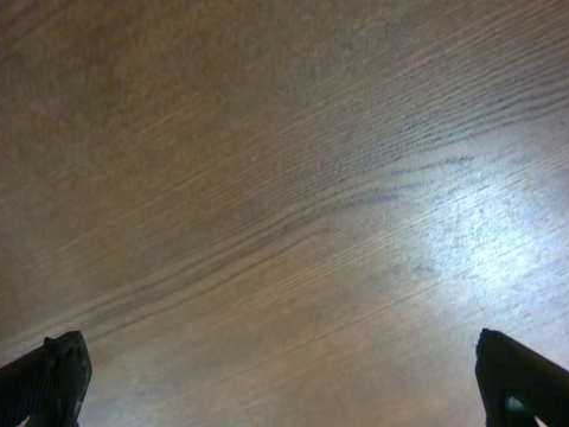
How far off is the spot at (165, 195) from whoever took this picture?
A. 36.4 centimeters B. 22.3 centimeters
B.
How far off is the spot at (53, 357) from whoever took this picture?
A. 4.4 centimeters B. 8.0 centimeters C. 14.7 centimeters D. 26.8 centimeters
B.
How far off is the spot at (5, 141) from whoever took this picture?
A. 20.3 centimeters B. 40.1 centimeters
A.
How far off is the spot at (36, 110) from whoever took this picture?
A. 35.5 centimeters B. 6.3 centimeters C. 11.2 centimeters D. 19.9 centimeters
D.
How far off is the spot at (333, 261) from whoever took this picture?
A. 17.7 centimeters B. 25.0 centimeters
B.
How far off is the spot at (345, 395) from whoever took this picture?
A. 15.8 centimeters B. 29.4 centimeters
B.
